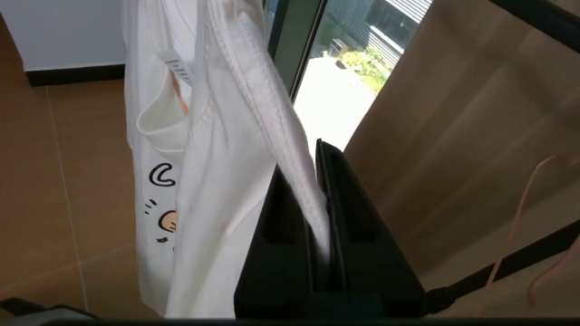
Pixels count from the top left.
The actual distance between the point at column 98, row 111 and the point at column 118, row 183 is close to 495 millimetres.
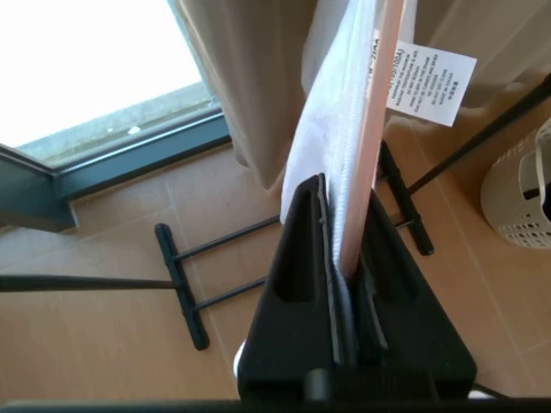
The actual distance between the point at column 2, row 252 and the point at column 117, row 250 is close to 345 millimetres.
